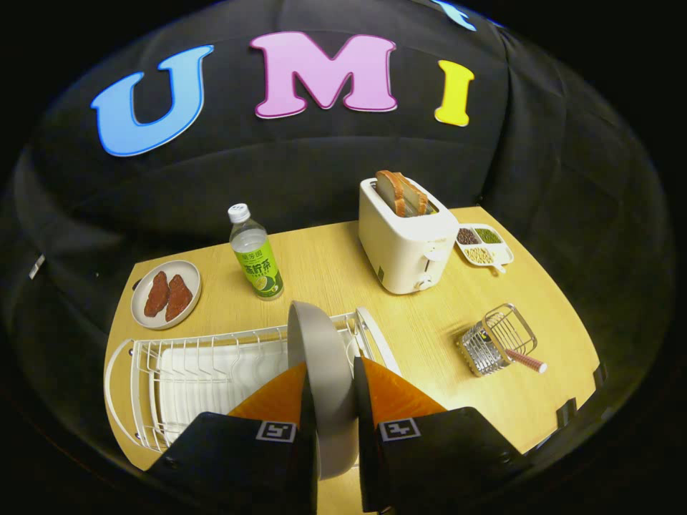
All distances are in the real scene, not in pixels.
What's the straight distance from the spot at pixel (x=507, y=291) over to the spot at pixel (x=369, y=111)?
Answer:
Approximately 56.9cm.
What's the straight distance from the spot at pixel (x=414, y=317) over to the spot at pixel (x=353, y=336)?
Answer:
Approximately 11.8cm.
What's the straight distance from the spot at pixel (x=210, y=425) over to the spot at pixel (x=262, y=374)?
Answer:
Approximately 27.2cm.
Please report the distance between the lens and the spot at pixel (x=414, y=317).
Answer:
Approximately 38.5cm.
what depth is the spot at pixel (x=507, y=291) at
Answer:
Approximately 42.1cm.
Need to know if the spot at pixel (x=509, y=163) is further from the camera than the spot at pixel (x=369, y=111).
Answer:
Yes.
